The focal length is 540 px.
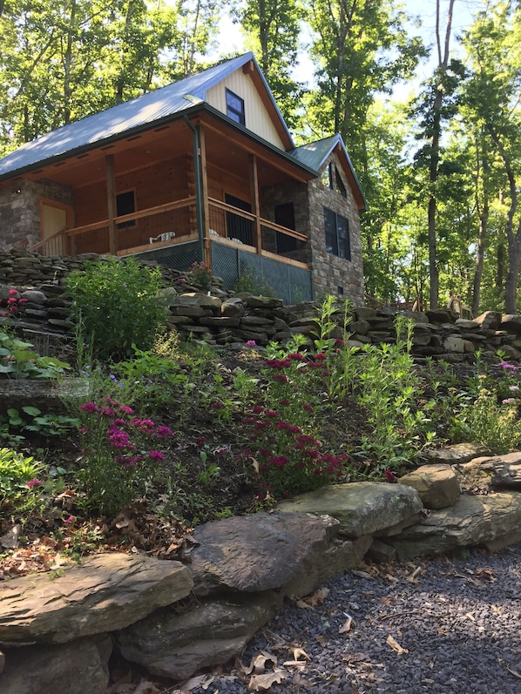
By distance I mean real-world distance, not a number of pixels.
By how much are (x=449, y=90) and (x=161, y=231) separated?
474 inches

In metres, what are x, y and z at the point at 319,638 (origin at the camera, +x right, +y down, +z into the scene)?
(0.27, 1.35, 2.50)

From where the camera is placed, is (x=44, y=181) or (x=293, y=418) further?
(x=44, y=181)

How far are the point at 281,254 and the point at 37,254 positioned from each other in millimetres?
7445

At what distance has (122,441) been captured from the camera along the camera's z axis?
274 centimetres

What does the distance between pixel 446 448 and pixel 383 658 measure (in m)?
2.58

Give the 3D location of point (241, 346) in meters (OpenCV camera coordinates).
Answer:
(-0.23, -0.01, 6.55)

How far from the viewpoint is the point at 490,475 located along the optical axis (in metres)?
4.29

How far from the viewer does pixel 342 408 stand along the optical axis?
480cm

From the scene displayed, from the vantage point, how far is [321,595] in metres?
2.85

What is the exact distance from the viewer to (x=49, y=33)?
24.1 meters

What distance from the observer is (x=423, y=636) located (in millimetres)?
2555

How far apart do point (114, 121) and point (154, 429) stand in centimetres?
1214

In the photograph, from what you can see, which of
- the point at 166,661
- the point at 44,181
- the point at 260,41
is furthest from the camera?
the point at 260,41

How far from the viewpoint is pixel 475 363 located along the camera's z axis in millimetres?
7414

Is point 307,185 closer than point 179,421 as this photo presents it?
No

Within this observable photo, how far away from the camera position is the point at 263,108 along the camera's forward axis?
53.8 ft

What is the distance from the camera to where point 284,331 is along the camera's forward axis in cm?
735

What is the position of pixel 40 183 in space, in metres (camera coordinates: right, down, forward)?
(-5.82, -4.33, 14.28)

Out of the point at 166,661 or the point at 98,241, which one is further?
the point at 98,241

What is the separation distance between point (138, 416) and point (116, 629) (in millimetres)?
1797

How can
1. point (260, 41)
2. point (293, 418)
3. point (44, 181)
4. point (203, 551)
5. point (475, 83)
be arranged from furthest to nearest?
point (260, 41) > point (475, 83) > point (44, 181) > point (293, 418) > point (203, 551)

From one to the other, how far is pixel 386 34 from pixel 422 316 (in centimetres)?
1889
